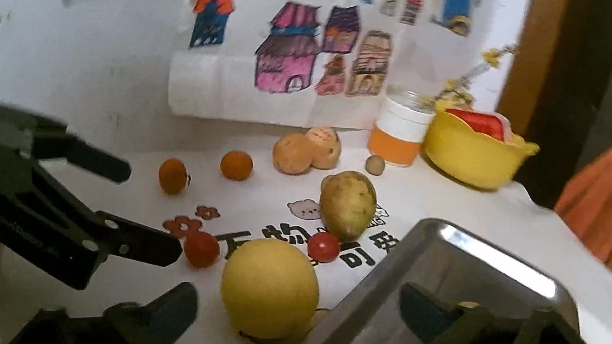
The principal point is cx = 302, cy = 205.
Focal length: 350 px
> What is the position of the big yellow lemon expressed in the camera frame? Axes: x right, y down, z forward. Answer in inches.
(-0.6, 1.8, 6.9)
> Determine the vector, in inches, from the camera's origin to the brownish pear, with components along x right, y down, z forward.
(1.6, 0.0, 11.4)
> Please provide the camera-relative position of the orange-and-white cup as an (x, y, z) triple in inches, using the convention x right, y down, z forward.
(5.9, -3.8, 18.9)
